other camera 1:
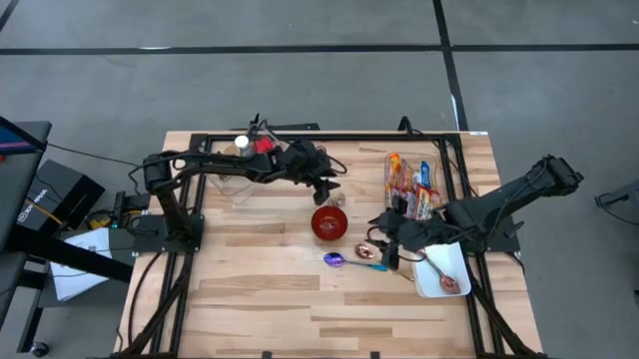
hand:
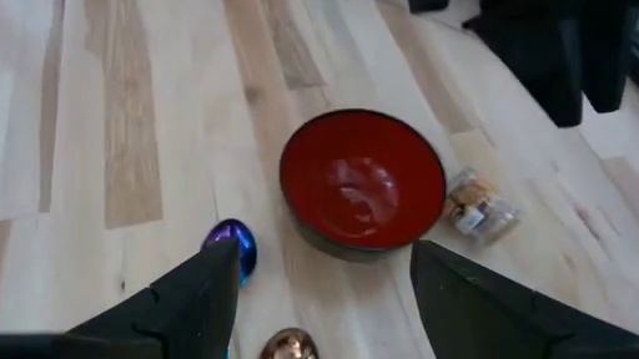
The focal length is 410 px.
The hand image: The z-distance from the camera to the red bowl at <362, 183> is 315 mm.
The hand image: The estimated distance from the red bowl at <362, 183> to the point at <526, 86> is 129 mm.
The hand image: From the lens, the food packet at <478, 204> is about 328 mm away.
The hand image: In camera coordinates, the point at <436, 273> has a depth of 91 mm.
